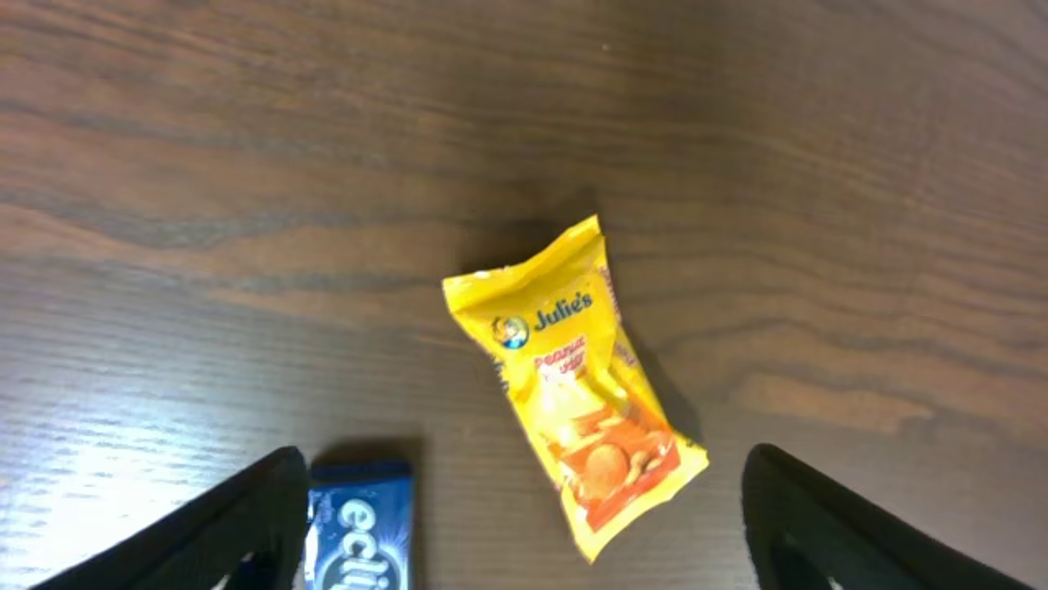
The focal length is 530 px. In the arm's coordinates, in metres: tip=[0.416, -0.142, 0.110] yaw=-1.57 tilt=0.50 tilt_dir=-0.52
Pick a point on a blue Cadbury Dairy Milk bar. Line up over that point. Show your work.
Blue Cadbury Dairy Milk bar: at (357, 538)
Going straight down, the gripper lands at: (440, 381)
Offset right in the picture ≈ -0.030 m
Offset up in the picture ≈ -0.049 m
Picture right, in the arm's axes = (cos(yaw), sin(yaw)) = (cos(-1.57), sin(-1.57)) = (0.001, -1.000)
Picture up, in the arm's axes = (-sin(yaw), cos(yaw)) = (1.000, 0.001)
Move = offset right × picture right + offset up × picture up = -0.030 × (0.001, -1.000) + (-0.049) × (1.000, 0.001) = (-0.049, 0.030) m
New position = tip + move = (0.416, -0.142) + (-0.049, 0.030) = (0.367, -0.112) m
Distance to move = √((-0.049)² + 0.030²) = 0.057 m
Already lined up (within 0.02 m)? 0.057 ≥ 0.02, so no
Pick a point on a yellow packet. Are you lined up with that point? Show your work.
Yellow packet: at (536, 308)
Going straight down, the gripper lands at: (440, 381)
Offset right in the picture ≈ 0.031 m
Offset up in the picture ≈ 0.030 m
Picture right, in the arm's axes = (cos(yaw), sin(yaw)) = (cos(-1.57), sin(-1.57)) = (0.001, -1.000)
Picture up, in the arm's axes = (-sin(yaw), cos(yaw)) = (1.000, 0.001)
Move = offset right × picture right + offset up × picture up = 0.031 × (0.001, -1.000) + 0.030 × (1.000, 0.001) = (0.030, -0.031) m
New position = tip + move = (0.416, -0.142) + (0.030, -0.031) = (0.446, -0.173) m
Distance to move = √(0.030² + (-0.031)²) = 0.043 m
Lined up (within 0.02 m)? 0.043 ≥ 0.02, so no
